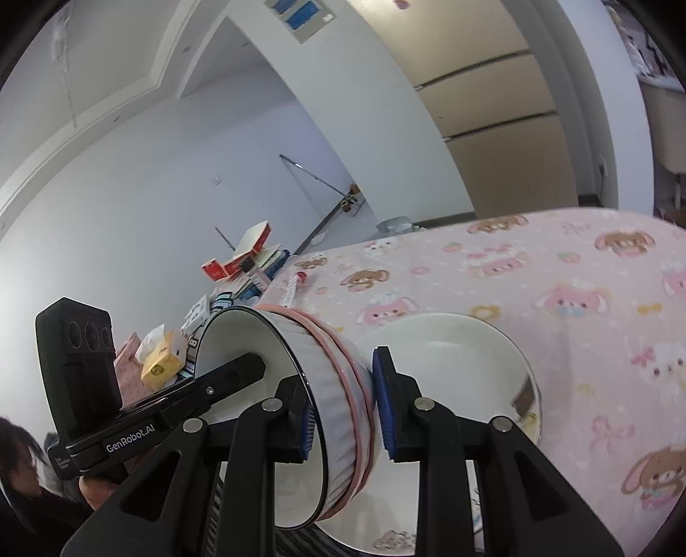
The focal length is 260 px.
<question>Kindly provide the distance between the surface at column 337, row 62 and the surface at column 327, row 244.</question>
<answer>1.85 metres</answer>
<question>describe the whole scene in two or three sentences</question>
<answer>a black gripper labelled genrobot.ai is clamping a stack of white dishes, with a white plate lying on the table behind it. the table has a pink cloth printed with cartoon animals, and there's some clutter along its left side, including a tissue pack and a red and white box. behind it are pale walls and a beige panelled door or cabinet, and a person with dark hair is partly visible at the lower left.</answer>
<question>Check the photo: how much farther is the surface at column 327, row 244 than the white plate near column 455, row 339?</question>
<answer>2.57 metres</answer>
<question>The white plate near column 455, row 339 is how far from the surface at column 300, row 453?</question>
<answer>0.20 metres</answer>
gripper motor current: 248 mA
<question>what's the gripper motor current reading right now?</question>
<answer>the gripper motor current is 248 mA.</answer>
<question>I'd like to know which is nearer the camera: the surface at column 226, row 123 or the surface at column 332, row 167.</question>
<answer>The surface at column 226, row 123</answer>
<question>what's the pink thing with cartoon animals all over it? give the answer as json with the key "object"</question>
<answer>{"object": "tablecloth"}</answer>
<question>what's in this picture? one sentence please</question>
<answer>a black gripper is holding a stack of white dishes over a table with a pink cartoon-print tablecloth, with another white plate lying on the table.</answer>
